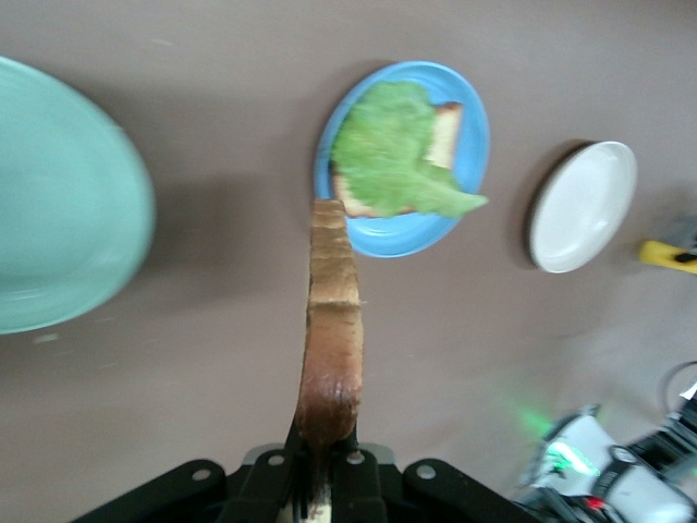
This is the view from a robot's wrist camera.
- If only the right half of the picture were kept, would the part of the blue plate at pixel x=471, y=163 be cropped out?
- no
- Which direction should the held slice at pixel x=329, y=328 be pushed, toward the camera or away from the camera, so it ends up the same distance from the lens as the lettuce at pixel x=392, y=153?
- away from the camera
- If this photo were rotated a quarter turn clockwise, which part would the blue plate at pixel x=471, y=163 end up in, top or bottom?
- bottom
- Does reaching the lettuce at pixel x=392, y=153 with the camera take a longer move than reaching the held slice at pixel x=329, y=328?
- yes
